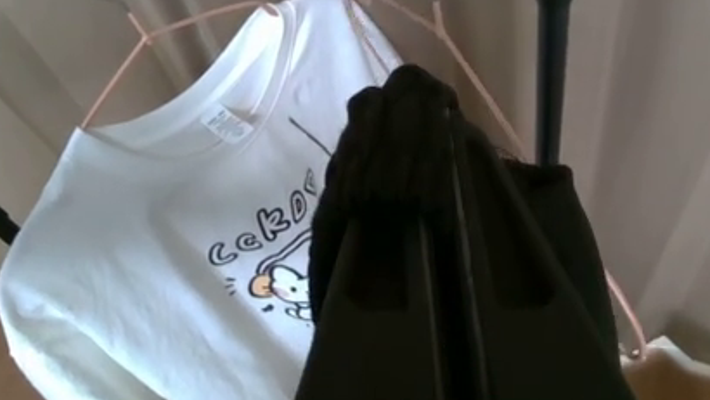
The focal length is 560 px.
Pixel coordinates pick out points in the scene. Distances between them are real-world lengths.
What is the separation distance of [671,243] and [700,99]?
307mm

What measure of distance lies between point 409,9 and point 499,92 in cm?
16.5

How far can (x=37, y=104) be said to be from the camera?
907 millimetres

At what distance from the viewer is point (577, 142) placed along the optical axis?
0.788 metres

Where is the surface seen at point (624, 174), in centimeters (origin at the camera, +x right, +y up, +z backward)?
(39.8, 3.8, -81.5)

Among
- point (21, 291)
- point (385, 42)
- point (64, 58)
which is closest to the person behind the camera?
point (21, 291)

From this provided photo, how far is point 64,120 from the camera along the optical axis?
0.929 meters

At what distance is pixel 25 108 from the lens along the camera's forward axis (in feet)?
3.028

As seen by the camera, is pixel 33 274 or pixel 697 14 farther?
pixel 697 14

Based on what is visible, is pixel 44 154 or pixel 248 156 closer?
pixel 248 156

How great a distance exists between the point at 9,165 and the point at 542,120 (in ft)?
3.460

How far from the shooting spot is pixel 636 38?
0.623 metres

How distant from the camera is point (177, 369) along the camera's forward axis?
61.8 centimetres

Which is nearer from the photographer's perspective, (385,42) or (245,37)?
(245,37)

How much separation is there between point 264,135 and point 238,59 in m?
0.082

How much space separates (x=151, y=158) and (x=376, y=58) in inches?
10.53

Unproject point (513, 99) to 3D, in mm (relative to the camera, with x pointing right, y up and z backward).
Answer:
(199, 126, -697)

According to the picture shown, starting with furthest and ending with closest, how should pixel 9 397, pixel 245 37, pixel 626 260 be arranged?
pixel 9 397
pixel 626 260
pixel 245 37

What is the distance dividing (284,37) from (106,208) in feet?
0.728

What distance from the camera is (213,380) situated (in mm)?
670

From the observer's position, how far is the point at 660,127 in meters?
0.700

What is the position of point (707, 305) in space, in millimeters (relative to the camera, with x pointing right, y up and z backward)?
(669, -201, -1053)

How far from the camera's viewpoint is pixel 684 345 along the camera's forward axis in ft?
4.020
